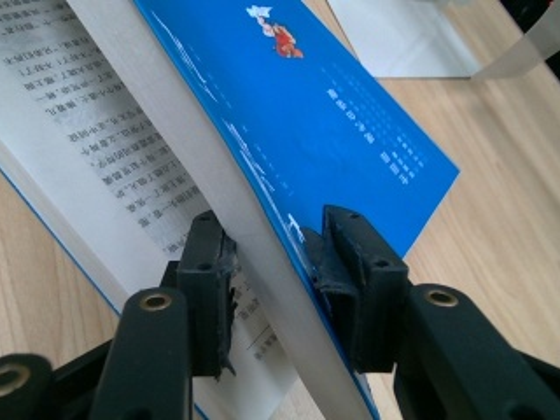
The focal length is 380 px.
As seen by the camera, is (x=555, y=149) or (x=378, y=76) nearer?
(x=378, y=76)

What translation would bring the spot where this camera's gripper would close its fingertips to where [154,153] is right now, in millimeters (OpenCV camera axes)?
(-47, -29, 31)

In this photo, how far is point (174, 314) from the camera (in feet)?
0.203

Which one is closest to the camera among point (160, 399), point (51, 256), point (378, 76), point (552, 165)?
point (160, 399)

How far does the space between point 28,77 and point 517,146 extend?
327mm

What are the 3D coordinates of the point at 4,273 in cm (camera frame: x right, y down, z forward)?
(-9.1, 2.1, 11.7)

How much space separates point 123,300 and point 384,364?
8.7 cm

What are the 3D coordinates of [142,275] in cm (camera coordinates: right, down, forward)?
(-4.7, 2.3, 12.6)

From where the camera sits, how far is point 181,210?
13.8 cm

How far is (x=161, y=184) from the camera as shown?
14.0cm

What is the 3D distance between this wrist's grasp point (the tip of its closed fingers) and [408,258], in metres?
0.116

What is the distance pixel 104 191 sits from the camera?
0.131 m

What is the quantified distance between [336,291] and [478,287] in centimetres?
17.3

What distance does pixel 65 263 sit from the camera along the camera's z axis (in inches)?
5.01

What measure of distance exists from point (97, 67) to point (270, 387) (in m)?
0.141

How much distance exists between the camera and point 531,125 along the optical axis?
33.6cm

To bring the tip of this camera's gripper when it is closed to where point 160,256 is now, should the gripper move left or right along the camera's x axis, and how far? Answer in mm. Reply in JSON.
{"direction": "left", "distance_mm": 40}

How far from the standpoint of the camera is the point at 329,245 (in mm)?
95

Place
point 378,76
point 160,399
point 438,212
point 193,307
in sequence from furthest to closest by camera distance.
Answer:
point 378,76 > point 438,212 > point 193,307 > point 160,399

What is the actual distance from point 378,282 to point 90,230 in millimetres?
97

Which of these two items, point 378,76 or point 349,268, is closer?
point 349,268

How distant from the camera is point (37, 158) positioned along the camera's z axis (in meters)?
0.124

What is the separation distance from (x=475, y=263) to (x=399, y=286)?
0.584 ft

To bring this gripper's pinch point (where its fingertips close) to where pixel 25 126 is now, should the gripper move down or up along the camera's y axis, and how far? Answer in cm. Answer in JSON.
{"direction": "up", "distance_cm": 3.6}

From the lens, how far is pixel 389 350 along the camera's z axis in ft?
0.256

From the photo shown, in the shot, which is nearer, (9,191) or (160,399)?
(160,399)

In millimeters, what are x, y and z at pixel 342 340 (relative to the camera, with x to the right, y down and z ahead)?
(13, 28, 83)
